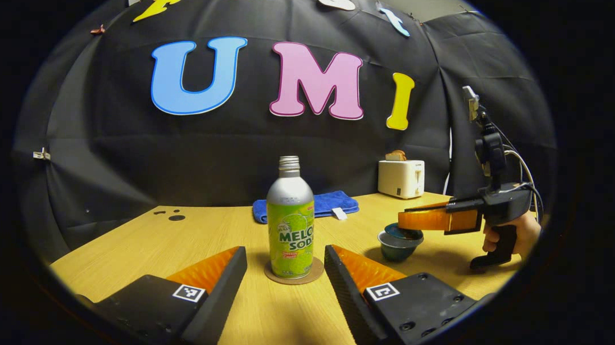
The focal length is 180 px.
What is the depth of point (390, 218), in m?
0.429
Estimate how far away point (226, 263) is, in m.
0.108
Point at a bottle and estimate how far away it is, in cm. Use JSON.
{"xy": [291, 200], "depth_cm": 20.4}
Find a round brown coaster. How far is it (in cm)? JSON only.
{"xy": [316, 270], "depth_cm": 22.8}
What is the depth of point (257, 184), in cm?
58.1
